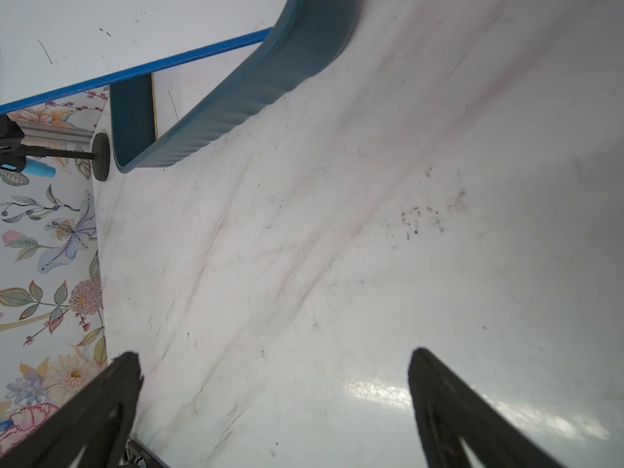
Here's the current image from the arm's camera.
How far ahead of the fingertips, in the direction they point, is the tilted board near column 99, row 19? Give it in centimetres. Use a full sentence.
The approach-axis offset between the TCP and the tilted board near column 99, row 19 is 17.4 centimetres.

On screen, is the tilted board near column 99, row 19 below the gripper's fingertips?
No.

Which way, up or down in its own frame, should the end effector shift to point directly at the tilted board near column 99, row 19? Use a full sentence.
For pointing at the tilted board near column 99, row 19, the required vertical shift in the gripper's own frame is up.

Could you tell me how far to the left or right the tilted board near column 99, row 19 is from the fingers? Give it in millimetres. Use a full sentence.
The left/right displacement of the tilted board near column 99, row 19 relative to the tool tip is 126 millimetres left.

